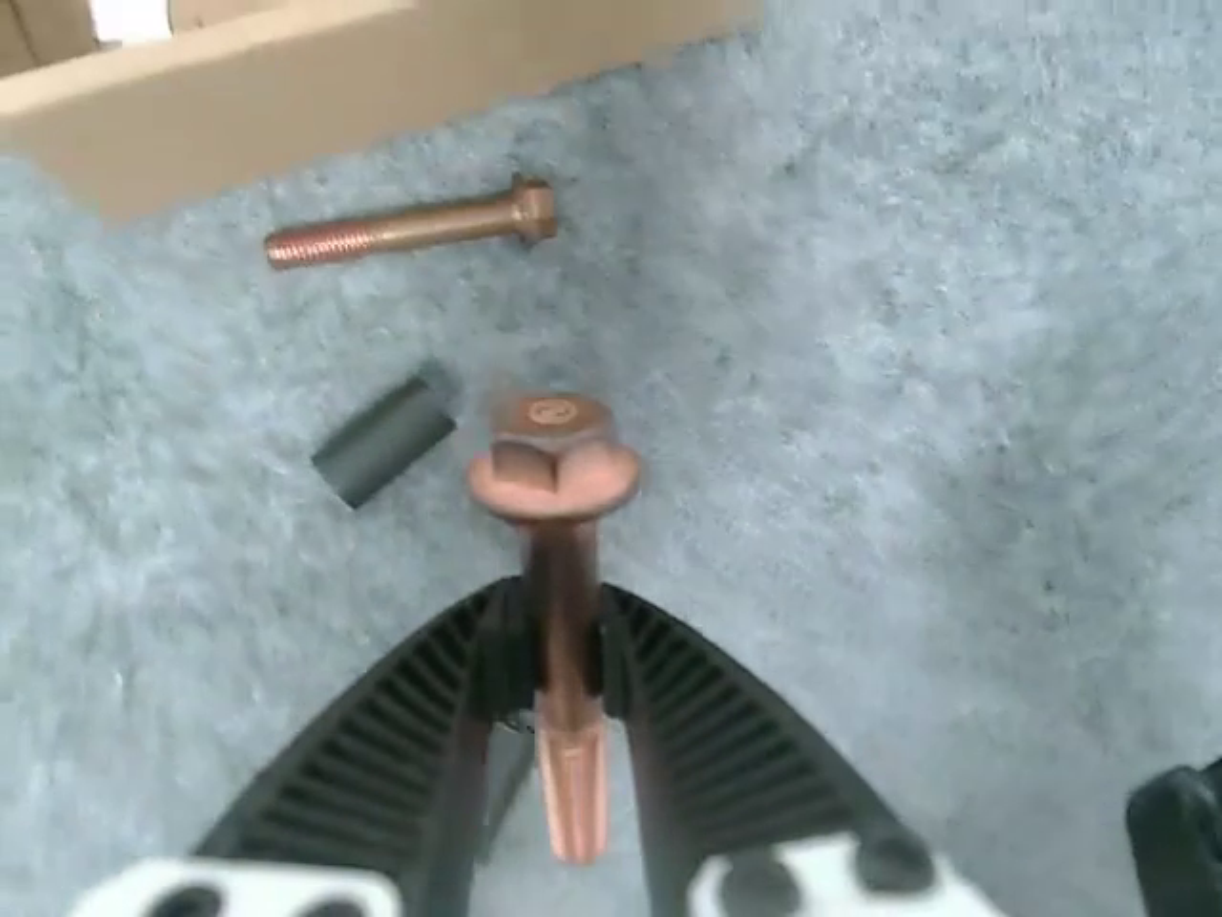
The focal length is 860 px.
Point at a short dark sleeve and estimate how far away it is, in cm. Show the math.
Position in the image: (384, 438)
Edge pixels: (329, 483), (441, 394)
Apparent size = sqrt((441 - 329)^2 + (483 - 394)^2) = 143 px
Real size: about 3.5 cm
Depth = focal length * real size / apparent size = 860 * 3.5 / 143 = 21.0 cm
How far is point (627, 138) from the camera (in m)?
0.248
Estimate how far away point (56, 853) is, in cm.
20.9
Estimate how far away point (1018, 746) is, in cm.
27.2
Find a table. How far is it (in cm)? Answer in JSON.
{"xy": [919, 381], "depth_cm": 26.8}
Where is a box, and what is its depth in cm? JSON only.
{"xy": [344, 86], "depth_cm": 19.0}
